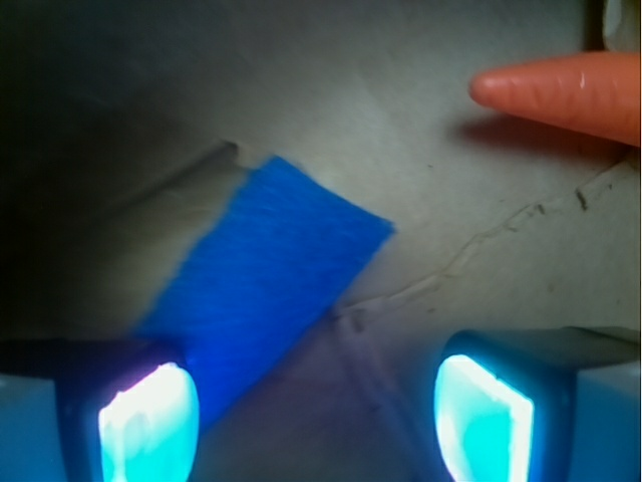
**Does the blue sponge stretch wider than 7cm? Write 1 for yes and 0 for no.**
0

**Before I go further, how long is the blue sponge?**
The longest side of the blue sponge is approximately 4.7cm.

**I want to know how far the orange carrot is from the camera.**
The orange carrot sits 6.3cm from the camera.

